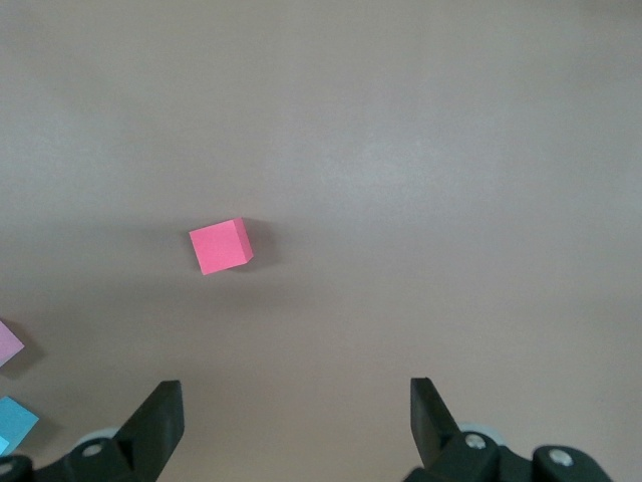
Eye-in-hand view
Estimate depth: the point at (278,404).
0.591 metres.

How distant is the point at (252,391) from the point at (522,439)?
0.430 metres.

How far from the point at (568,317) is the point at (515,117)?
0.309 metres.

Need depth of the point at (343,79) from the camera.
0.534 metres.

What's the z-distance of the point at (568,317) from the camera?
0.583 metres.

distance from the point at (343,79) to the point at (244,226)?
0.247 metres.

